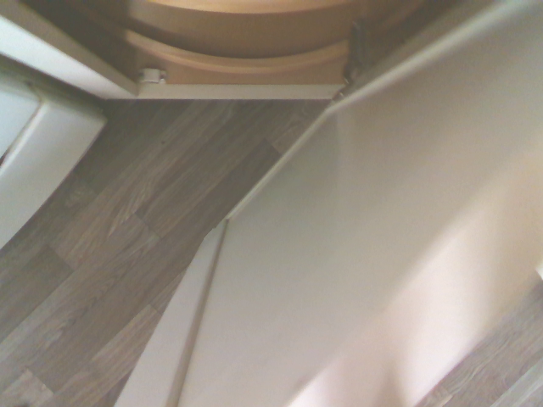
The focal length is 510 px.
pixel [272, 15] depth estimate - 0.730 m
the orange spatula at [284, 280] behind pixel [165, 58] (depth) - not in the image
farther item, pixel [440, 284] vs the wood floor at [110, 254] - the wood floor at [110, 254]
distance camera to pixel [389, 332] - 0.104 m
